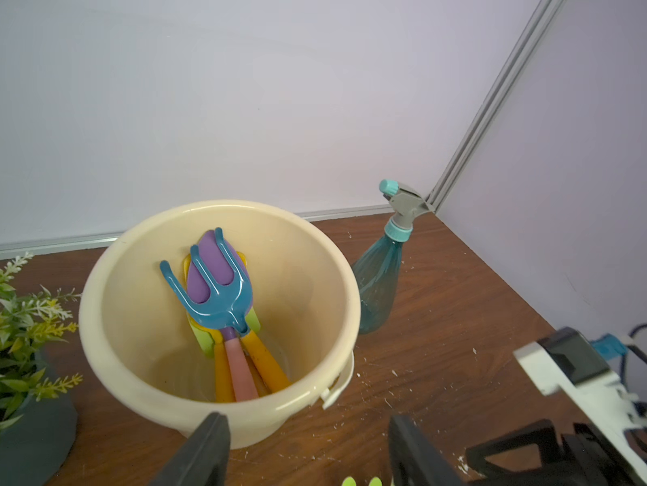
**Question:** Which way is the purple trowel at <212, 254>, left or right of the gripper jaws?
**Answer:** Left

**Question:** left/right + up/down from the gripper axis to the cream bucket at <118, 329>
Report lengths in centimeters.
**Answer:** 13.7 cm to the left and 4.4 cm down

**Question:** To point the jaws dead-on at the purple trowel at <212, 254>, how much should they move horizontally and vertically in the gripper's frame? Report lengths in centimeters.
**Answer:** 9.9 cm to the left and 3.9 cm down

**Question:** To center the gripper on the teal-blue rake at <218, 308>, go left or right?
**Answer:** Left

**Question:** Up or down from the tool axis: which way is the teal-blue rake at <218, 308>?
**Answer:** Down

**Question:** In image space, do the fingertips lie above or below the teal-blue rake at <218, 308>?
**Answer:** Below

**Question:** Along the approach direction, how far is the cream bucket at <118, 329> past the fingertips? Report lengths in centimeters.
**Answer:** Approximately 9.6 cm

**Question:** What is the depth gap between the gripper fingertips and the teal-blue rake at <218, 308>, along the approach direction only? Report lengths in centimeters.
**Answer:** Approximately 17.3 cm

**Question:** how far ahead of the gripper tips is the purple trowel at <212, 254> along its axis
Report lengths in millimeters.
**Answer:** Approximately 201 mm

